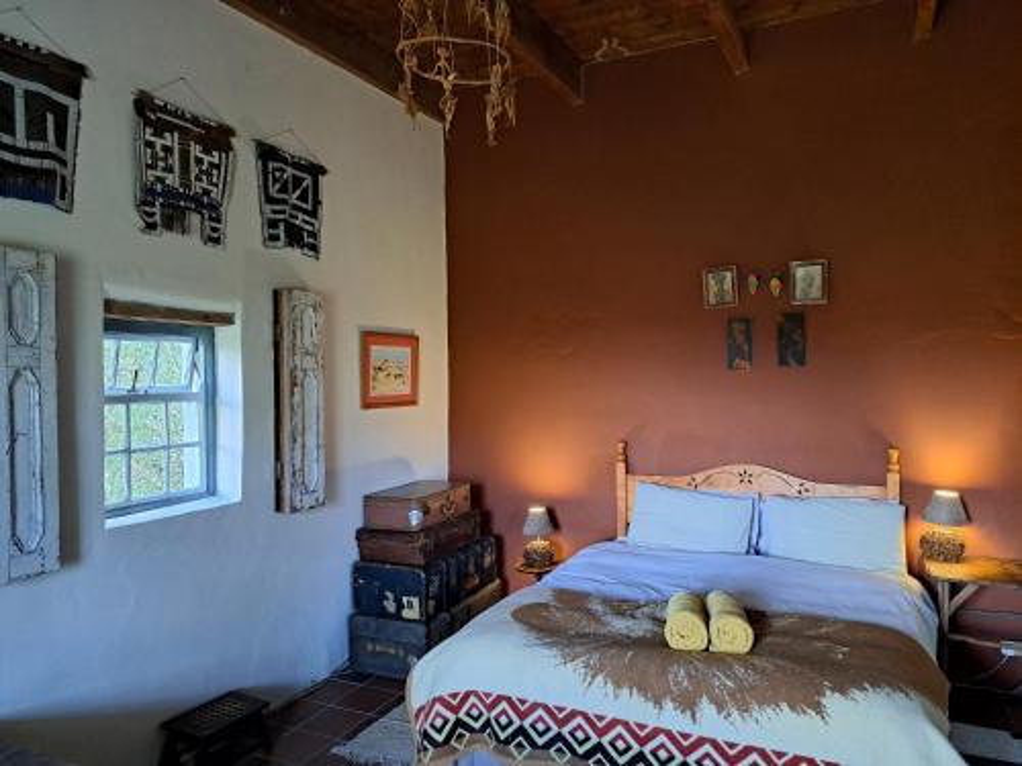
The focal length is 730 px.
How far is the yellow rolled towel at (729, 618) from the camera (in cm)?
229.7
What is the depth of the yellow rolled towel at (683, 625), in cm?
233.0
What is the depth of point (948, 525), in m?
3.29
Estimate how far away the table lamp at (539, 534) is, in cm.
406.6
